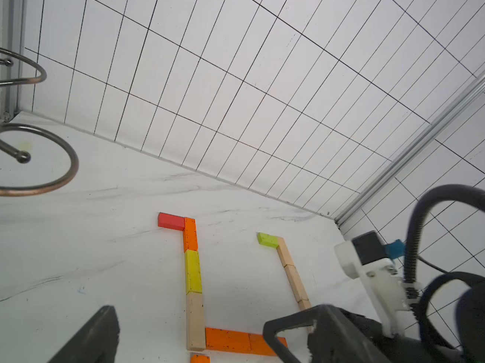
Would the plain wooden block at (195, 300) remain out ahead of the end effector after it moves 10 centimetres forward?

yes

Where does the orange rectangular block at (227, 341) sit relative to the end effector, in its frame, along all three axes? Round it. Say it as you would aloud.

three centimetres to the right; thirty-six centimetres down; twenty-one centimetres forward

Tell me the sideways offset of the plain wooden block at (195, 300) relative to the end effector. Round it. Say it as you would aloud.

three centimetres to the left

